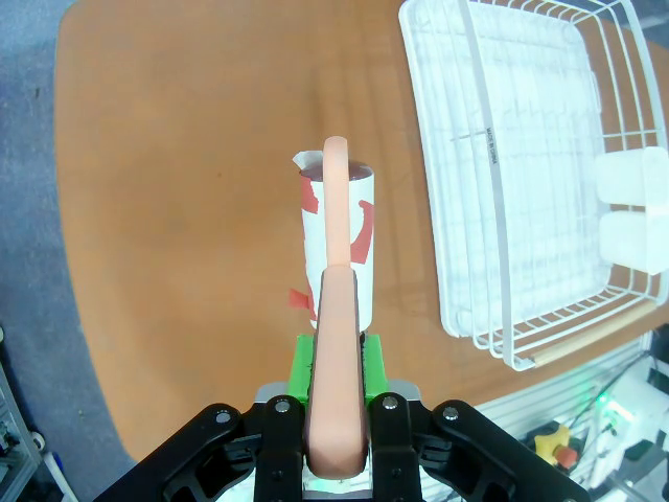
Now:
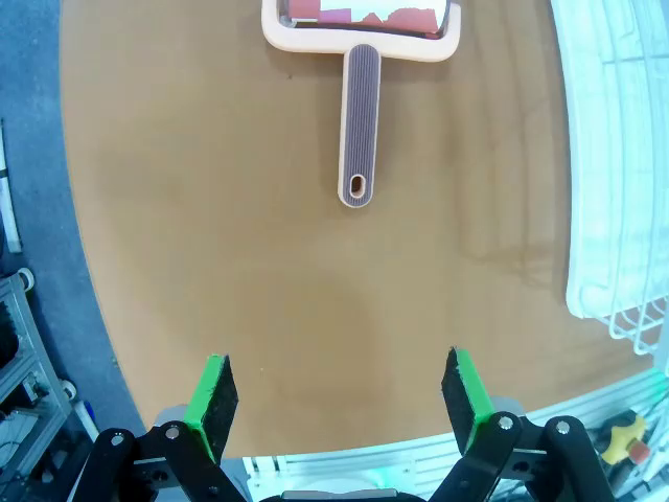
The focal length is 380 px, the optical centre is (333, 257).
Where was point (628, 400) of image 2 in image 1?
[549, 412]
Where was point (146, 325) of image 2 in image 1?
[122, 355]
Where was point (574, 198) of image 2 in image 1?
[437, 245]
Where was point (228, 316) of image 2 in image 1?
[182, 345]
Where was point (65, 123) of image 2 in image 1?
[60, 203]
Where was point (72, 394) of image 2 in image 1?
[41, 445]
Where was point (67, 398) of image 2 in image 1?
[36, 449]
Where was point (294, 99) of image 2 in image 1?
[222, 191]
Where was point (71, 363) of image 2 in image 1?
[39, 415]
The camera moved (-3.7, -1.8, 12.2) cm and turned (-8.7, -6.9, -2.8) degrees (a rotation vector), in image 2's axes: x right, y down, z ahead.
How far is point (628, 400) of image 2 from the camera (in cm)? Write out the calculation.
In image 1: (549, 412)
Lens distortion: too large to triangulate
Depth: about 51.1 cm
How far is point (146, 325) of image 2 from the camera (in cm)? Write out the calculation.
In image 1: (122, 355)
Lens distortion: too large to triangulate
Depth: about 30.0 cm
